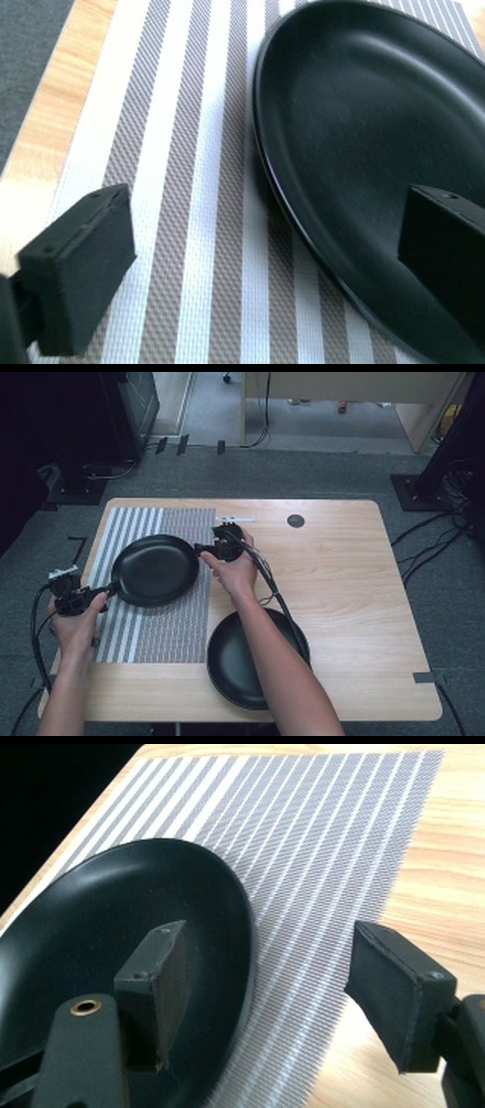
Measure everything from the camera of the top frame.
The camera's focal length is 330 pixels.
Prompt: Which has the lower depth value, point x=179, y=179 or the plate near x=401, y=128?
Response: Point x=179, y=179.

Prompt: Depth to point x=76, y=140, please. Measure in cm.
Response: 13 cm.

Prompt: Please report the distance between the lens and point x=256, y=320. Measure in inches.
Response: 5 in.

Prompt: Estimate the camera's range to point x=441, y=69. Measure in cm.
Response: 22 cm.

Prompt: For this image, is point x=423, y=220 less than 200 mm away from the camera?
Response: Yes.

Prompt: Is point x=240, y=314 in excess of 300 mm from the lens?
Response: No.

